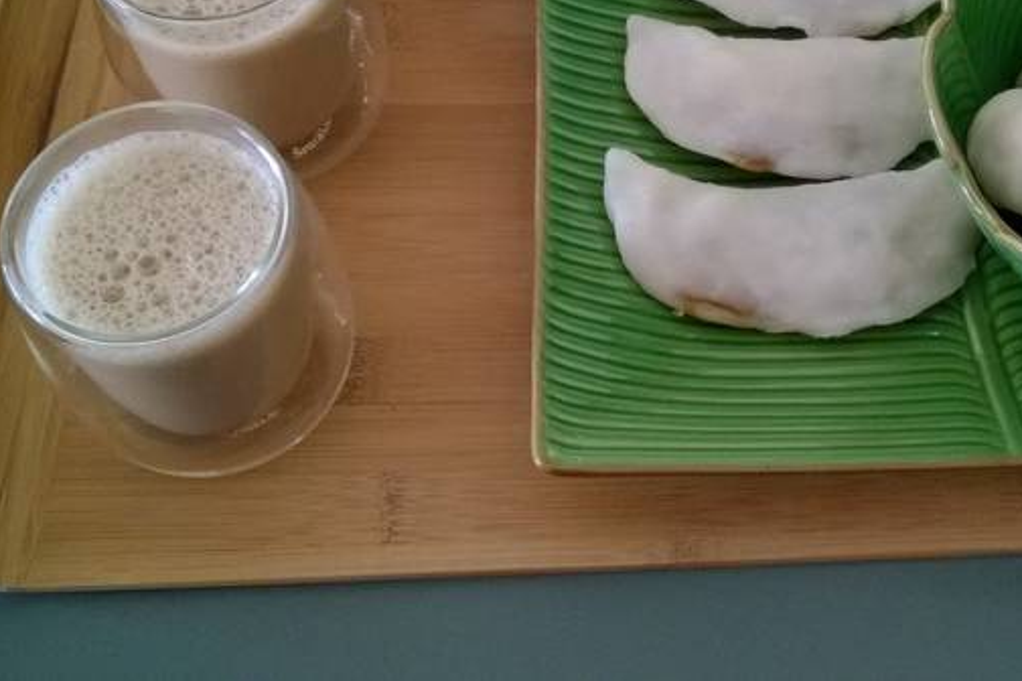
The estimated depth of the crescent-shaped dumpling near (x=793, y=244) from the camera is 74 centimetres.
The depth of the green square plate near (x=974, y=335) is 73 centimetres.
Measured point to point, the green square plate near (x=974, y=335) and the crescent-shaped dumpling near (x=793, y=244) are 6 centimetres apart.
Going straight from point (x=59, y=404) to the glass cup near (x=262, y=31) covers 13 centimetres.
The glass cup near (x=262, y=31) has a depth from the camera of 72 centimetres.
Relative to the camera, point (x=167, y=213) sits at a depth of 67 centimetres.
